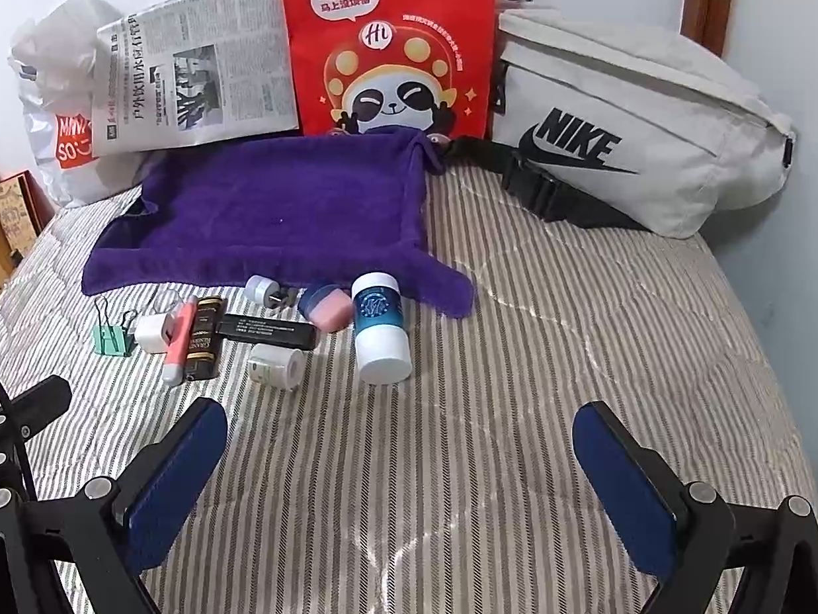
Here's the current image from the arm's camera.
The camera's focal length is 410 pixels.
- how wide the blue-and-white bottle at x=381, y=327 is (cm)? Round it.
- 3 cm or so.
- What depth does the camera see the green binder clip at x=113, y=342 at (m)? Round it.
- 0.29 m.
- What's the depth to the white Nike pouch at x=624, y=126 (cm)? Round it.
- It's about 33 cm away.
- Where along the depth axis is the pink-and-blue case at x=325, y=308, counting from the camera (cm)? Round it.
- The depth is 30 cm.
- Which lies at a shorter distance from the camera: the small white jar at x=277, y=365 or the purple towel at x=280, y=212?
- The small white jar, I think.
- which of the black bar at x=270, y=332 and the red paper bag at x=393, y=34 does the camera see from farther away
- the red paper bag
